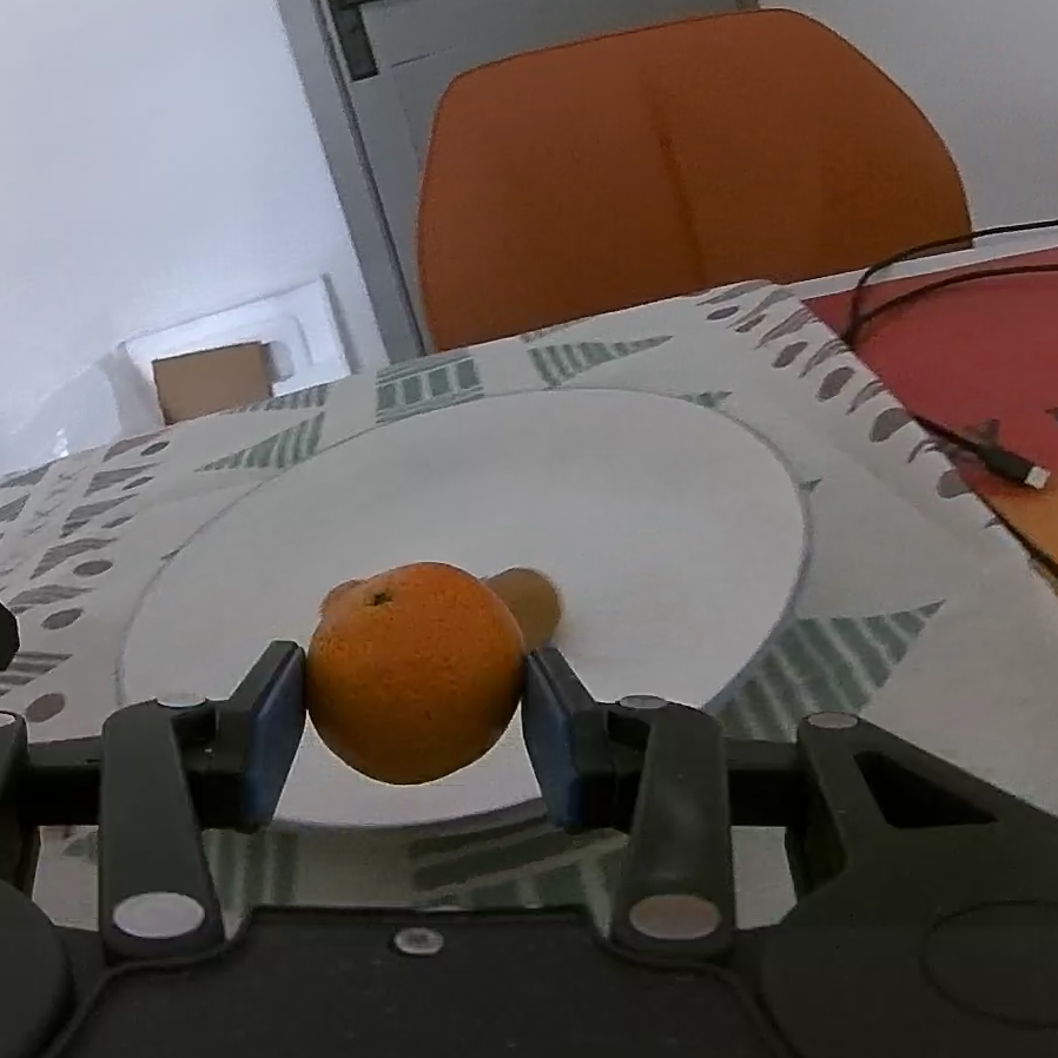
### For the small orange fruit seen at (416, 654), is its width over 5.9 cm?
No.

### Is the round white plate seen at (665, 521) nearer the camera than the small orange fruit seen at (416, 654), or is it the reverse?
The small orange fruit.

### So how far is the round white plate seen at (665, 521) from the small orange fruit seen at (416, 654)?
0.168 m.

